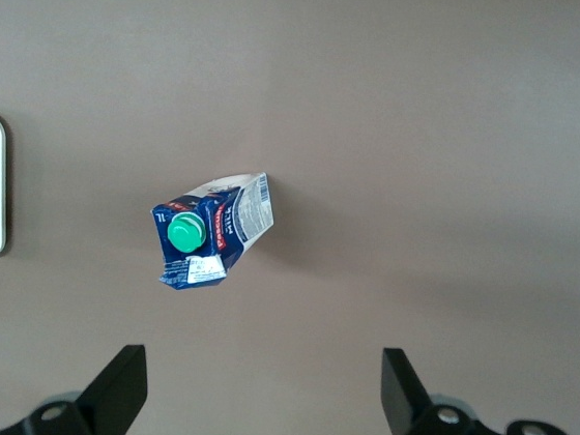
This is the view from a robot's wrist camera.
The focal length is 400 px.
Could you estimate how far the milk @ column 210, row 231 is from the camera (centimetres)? 34.4 cm.
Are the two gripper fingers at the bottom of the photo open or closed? They are open
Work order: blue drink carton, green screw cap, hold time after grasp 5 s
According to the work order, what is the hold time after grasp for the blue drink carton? 5 s
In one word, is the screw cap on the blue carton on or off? On
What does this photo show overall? A small blue and white carton with a green cap sits on a plain greyish-beige surface. Two black gripper fingers are visible along the bottom of the photo, and the edge of a white object shows at the left.
